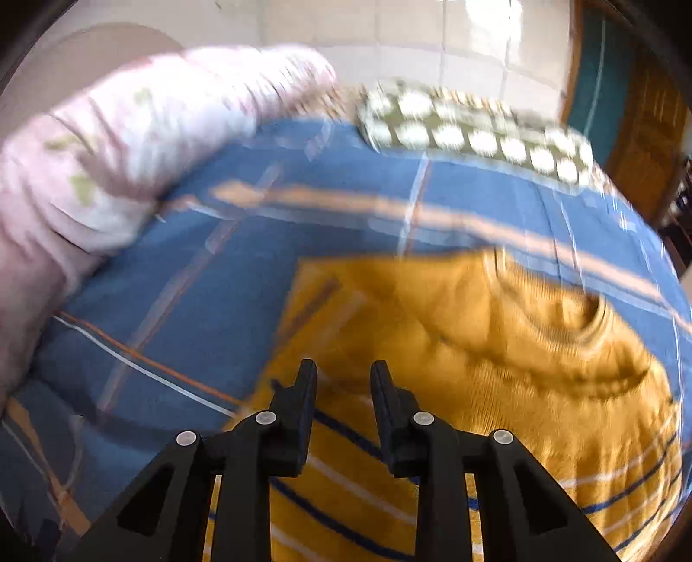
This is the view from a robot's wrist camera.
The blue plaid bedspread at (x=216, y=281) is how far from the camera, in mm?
235 mm
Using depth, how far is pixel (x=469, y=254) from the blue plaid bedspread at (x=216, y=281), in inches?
9.6 in
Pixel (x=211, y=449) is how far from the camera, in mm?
67 mm
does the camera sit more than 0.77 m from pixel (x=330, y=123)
No
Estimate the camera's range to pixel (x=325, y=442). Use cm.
13.8 cm
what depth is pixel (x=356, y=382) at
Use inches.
6.2 in
